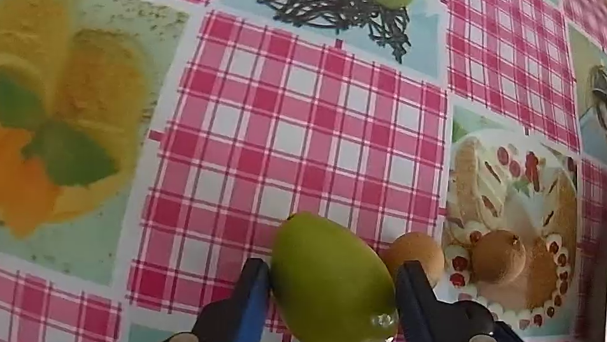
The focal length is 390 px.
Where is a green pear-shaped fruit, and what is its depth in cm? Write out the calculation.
Position in the image: (334, 291)
Edge pixels: (279, 309), (380, 259)
Apparent span = sqrt((380 - 279)**2 + (309 - 259)**2) = 113 px
Actual span ~ 3.5 cm
Distance from the camera = focal length * actual span / apparent span = 390 * 3.5 / 113 = 12.1 cm
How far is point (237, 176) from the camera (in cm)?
14.3
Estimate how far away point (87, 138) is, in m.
0.12
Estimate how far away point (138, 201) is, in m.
0.13
